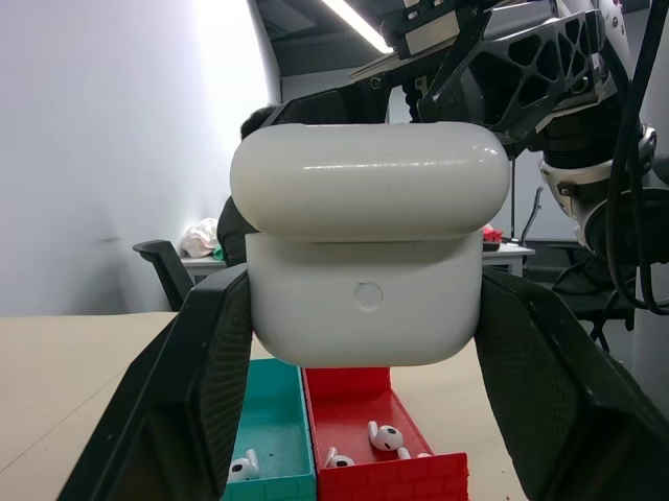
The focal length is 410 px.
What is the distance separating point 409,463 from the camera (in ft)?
0.640

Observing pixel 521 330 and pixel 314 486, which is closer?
pixel 521 330

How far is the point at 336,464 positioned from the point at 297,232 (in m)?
0.200

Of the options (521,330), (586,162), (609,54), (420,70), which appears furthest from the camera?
(586,162)

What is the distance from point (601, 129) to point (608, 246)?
73 millimetres

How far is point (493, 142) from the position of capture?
0.075 m

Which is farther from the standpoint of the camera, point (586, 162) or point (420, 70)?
point (586, 162)

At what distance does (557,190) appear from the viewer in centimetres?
29.8

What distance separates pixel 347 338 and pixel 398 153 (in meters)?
0.039

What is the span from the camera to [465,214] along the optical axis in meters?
0.074

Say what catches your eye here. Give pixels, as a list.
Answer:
- teal tray [277,428]

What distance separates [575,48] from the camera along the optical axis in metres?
0.121

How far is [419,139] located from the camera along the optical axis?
0.245ft

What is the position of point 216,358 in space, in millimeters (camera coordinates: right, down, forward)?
(-18, 17, 66)

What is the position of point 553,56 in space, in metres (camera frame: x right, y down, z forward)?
(0.060, -0.053, 0.110)

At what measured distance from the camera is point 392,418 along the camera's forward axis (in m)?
0.321

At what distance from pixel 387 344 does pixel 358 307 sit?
0.010 m

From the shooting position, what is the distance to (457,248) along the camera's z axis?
0.272ft
